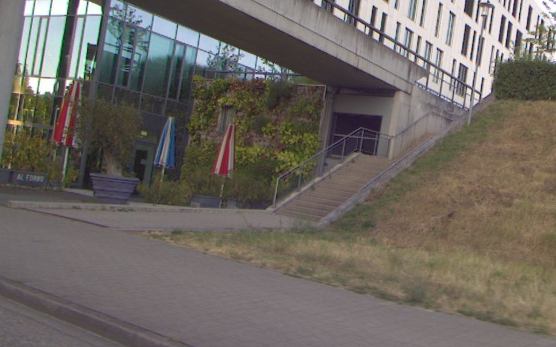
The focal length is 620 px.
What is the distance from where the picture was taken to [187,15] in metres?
18.7

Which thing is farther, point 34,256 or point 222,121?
point 222,121

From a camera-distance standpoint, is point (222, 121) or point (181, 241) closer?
point (181, 241)

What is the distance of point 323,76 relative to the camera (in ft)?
79.3

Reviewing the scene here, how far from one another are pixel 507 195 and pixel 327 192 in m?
6.02

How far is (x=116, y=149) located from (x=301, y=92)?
1093 centimetres

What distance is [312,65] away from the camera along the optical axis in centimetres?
2223

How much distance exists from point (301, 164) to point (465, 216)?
1184cm

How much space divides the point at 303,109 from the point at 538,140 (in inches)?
423

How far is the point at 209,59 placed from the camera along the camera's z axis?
31.8m

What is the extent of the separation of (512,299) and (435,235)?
6.82 m

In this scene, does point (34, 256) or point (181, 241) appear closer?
point (34, 256)

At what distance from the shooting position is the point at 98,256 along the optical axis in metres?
8.44

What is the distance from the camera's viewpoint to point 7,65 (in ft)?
47.3

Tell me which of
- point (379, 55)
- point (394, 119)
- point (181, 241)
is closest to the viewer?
point (181, 241)

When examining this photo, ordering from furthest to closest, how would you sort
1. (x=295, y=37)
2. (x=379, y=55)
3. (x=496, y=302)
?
(x=379, y=55)
(x=295, y=37)
(x=496, y=302)

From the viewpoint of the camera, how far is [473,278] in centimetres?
939

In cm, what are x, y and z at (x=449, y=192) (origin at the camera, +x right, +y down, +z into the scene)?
(465, 51, 1628)

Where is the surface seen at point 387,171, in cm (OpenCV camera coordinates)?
(373, -9, 2063)

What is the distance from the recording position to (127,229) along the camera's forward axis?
38.2ft

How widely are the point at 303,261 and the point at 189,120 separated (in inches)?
875

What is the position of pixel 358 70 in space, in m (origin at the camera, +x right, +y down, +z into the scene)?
(2.85, -3.49, 21.50)

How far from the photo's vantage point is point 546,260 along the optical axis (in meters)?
12.8
